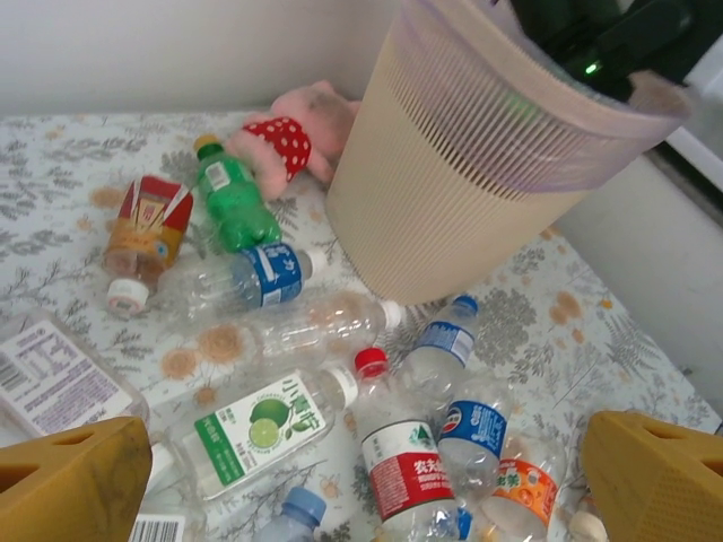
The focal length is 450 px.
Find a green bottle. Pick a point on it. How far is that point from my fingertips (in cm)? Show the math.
Where the fingertips would meet: at (365, 436), depth ≈ 9.3 cm
Green bottle: at (246, 225), depth ≈ 44.3 cm
Ahead = object depth − fingertip depth = 44.3 − 9.3 = 35.0 cm
Right of the fingertips ≈ -11.1 cm
Down from the fingertips ≈ -8.1 cm
Straight-line distance = √(ahead² + right² + down²) = √(35.0² + (-11.1)² + (-8.1)²) = 37.6 cm
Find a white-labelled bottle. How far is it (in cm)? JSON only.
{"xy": [410, 482], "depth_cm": 33.9}
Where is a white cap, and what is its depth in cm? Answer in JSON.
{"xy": [127, 298], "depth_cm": 36.6}
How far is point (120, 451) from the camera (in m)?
0.084
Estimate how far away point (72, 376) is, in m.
0.315
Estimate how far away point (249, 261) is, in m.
0.406
